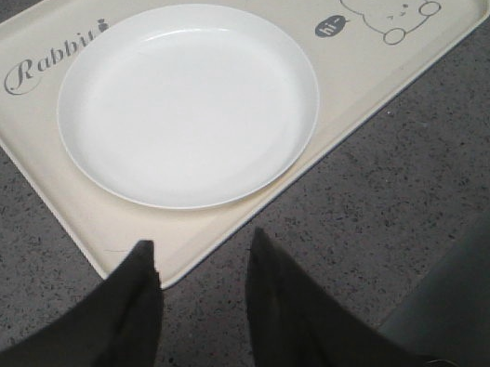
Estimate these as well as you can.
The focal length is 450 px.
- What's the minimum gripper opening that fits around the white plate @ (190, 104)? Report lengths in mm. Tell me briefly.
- The width of the white plate @ (190, 104) is 182 millimetres.
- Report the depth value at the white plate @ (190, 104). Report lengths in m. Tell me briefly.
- In camera coordinates, the white plate @ (190, 104) has a depth of 0.34 metres.
